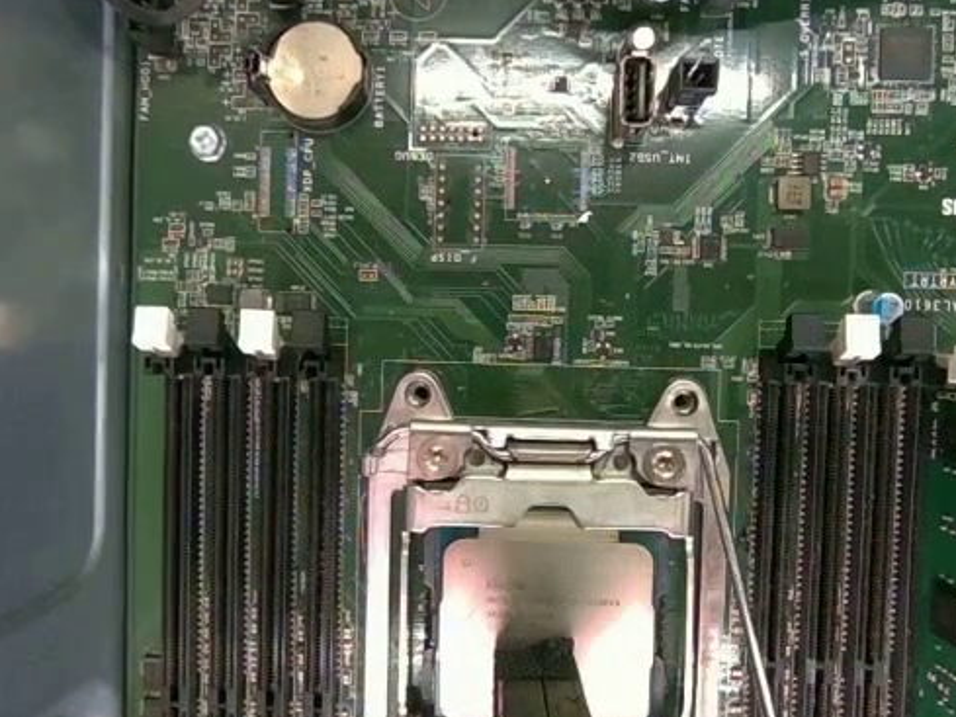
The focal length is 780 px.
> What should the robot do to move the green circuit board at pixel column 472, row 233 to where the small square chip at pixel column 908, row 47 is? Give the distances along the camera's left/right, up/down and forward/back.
Right: 3.6in / up: 1.5in / back: 0.1in.
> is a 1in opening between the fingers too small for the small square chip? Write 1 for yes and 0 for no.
0
